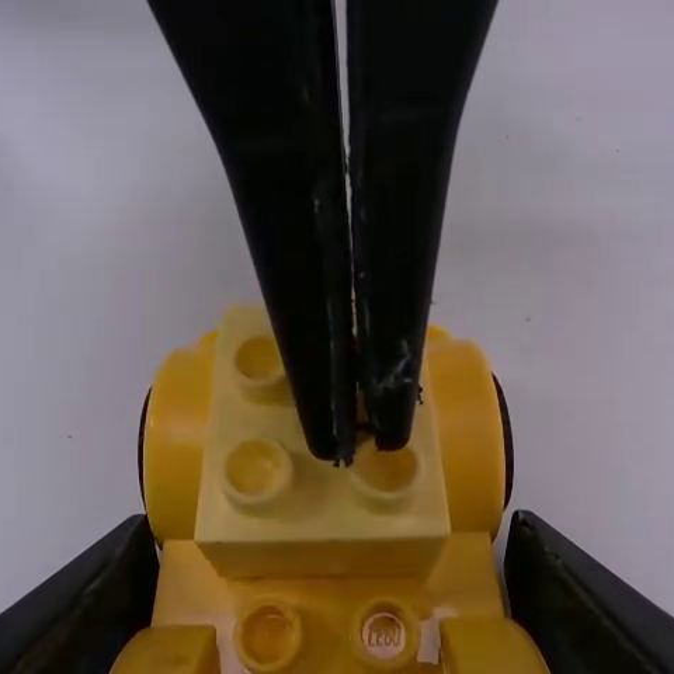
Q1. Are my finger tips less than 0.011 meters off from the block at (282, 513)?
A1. No.

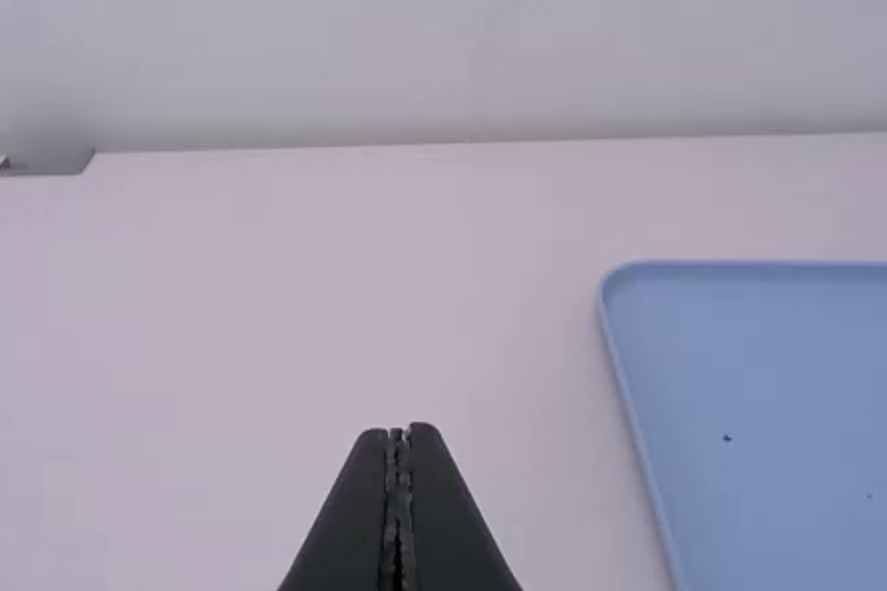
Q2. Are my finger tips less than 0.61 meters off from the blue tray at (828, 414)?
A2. Yes.

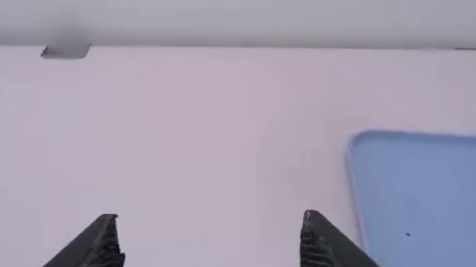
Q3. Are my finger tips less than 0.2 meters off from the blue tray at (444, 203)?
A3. No.

